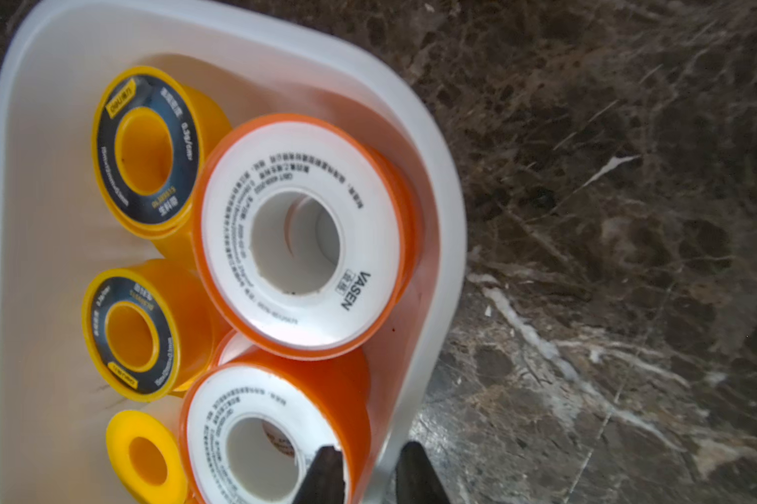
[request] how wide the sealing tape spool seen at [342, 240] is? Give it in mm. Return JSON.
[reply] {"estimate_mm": 71}
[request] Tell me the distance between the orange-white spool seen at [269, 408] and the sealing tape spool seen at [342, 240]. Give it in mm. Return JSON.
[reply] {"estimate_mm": 57}
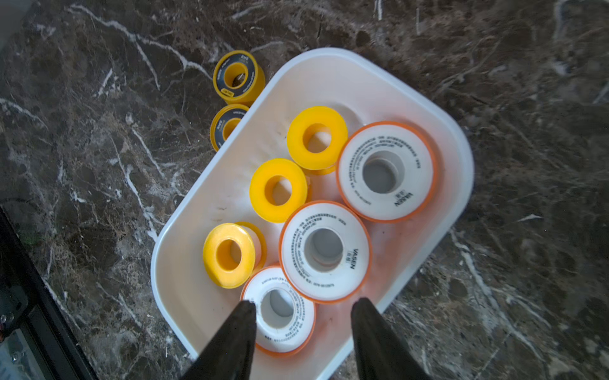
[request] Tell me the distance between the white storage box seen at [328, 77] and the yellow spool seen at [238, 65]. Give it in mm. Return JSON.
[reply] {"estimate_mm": 116}
